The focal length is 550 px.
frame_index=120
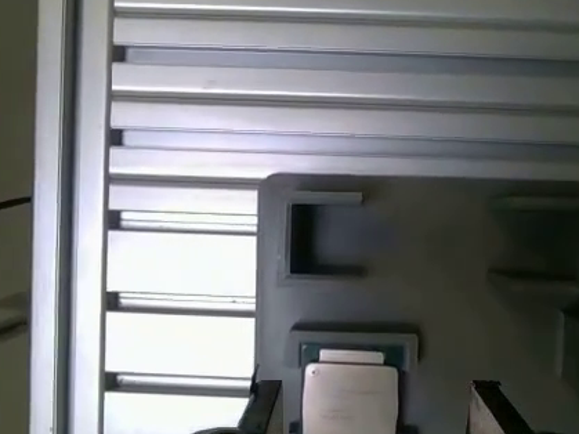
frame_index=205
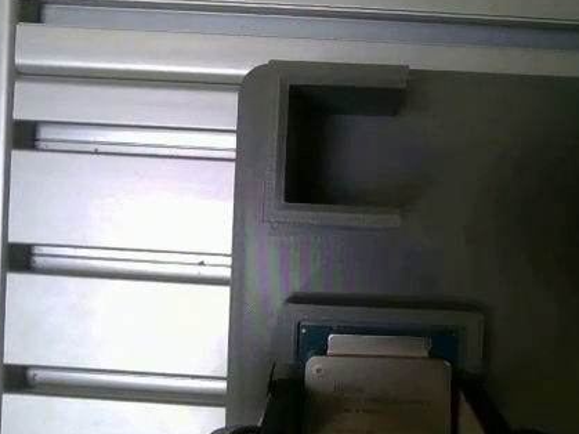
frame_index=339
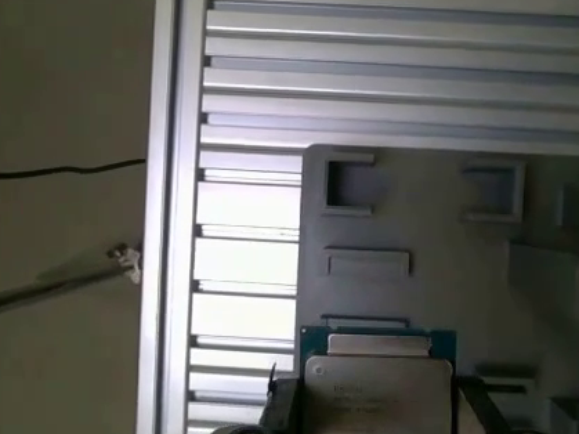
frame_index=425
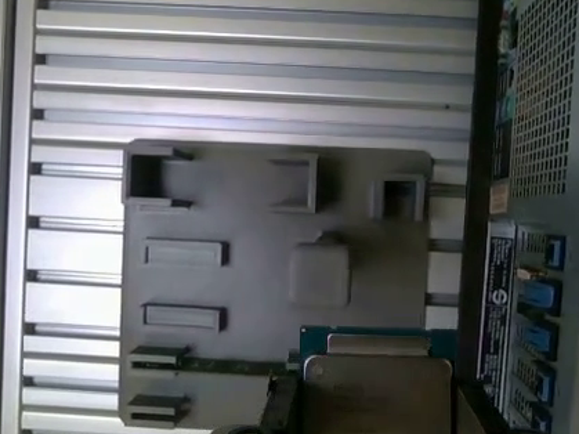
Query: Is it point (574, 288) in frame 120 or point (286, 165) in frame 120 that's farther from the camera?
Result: point (286, 165) in frame 120
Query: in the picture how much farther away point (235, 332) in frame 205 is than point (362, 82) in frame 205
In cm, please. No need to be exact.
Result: 4 cm
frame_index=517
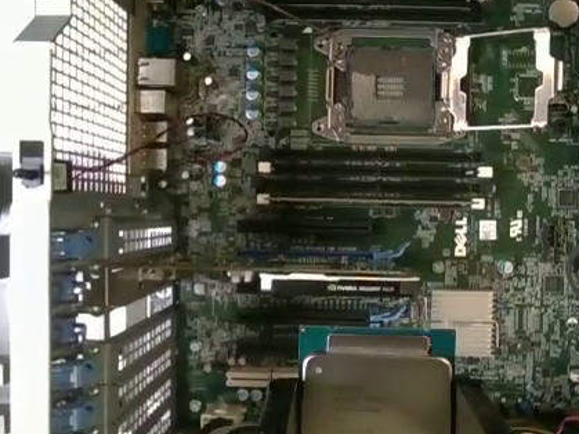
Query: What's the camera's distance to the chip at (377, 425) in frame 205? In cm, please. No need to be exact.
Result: 15 cm
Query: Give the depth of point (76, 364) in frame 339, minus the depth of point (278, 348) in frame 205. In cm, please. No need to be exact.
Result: 110 cm
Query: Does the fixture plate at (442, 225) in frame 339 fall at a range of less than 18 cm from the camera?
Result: no
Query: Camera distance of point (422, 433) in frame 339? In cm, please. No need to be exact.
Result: 15 cm
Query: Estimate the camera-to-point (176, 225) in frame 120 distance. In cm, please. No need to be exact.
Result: 27 cm
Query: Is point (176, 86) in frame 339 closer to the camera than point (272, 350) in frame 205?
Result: no
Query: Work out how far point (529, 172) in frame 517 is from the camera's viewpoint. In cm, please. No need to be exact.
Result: 36 cm
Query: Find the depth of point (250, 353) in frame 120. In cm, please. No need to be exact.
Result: 26 cm
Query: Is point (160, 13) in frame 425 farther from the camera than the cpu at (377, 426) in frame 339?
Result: yes
